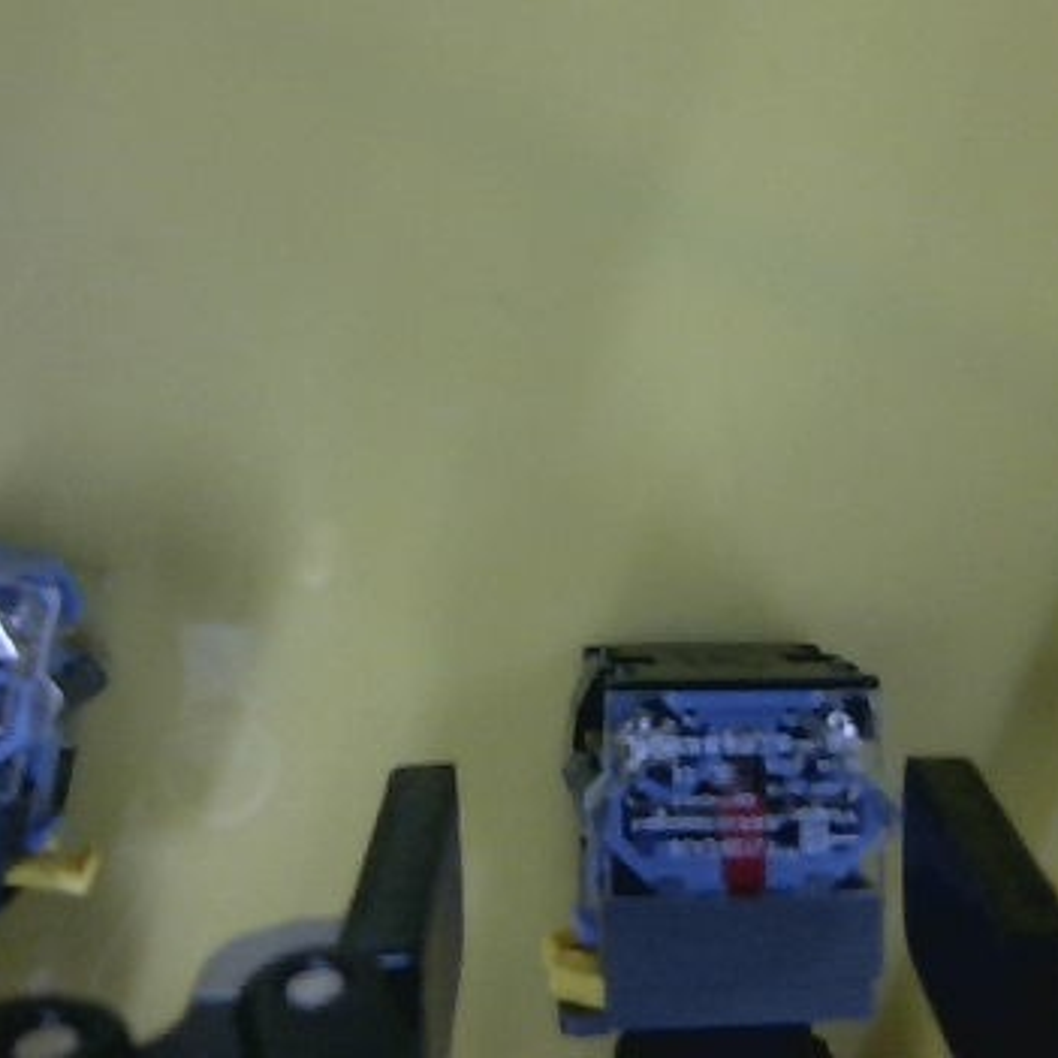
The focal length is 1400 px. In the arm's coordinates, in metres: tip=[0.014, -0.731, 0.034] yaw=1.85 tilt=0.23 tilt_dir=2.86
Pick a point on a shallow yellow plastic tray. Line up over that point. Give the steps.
Shallow yellow plastic tray: pixel (459, 146)
Going straight down, the gripper lands at: (678, 839)
Gap right in the picture ≈ -0.024 m
Gap up in the picture ≈ 0.085 m
Picture right, in the arm's axes = (cos(yaw), sin(yaw)) = (cos(1.85), sin(1.85)) = (-0.276, 0.961)
Picture up, in the arm's axes = (-sin(yaw), cos(yaw)) = (-0.961, -0.276)
Move = gap right × picture right + gap up × picture up = -0.024 × (-0.276, 0.961) + 0.085 × (-0.961, -0.276) = (-0.075, -0.047) m
New position = tip + move = (0.014, -0.731) + (-0.075, -0.047) = (-0.061, -0.778) m
Distance to move = √((-0.075)² + (-0.047)²) = 0.089 m
Lined up to begin with (within 0.02 m)? 0.089 ≥ 0.02, so no
